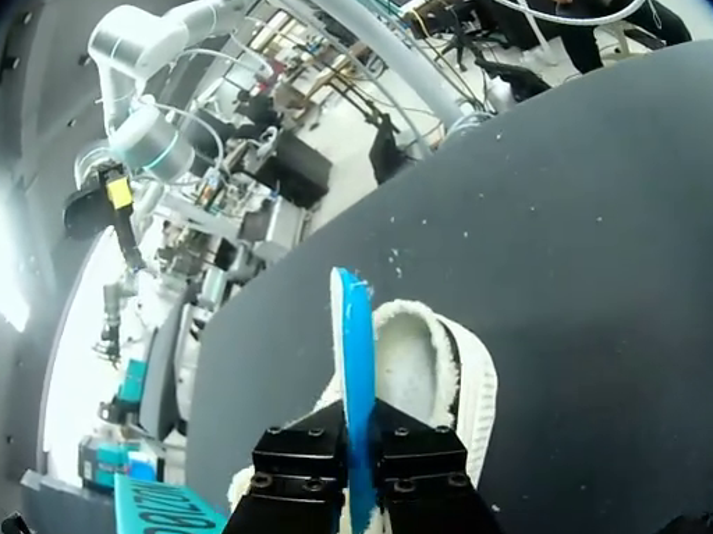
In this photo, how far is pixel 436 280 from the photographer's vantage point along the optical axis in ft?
0.667

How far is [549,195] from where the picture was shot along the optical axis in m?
0.162

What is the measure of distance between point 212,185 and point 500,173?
2442 mm

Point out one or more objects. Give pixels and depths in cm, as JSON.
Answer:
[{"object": "white canvas shoe", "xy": [440, 376], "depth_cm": 12.1}, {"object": "thin blue insole", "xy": [350, 360], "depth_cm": 9.3}]

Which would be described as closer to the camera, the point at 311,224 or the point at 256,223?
the point at 256,223

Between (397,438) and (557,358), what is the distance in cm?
10.3

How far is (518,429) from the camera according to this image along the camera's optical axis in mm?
118

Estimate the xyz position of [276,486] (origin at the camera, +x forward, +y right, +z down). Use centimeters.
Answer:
(6.2, -2.2, 5.9)

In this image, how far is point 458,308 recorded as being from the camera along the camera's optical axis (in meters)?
0.180

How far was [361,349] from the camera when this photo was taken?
9.4 cm

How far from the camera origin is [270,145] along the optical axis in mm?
2040

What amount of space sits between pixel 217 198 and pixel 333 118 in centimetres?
160.8

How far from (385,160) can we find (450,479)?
106.6 cm

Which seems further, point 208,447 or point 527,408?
point 208,447

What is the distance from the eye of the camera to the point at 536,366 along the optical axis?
0.127 m

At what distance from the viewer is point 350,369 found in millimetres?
92

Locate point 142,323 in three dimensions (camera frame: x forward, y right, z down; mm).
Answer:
(3750, -3436, 802)

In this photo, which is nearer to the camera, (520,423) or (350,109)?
(520,423)
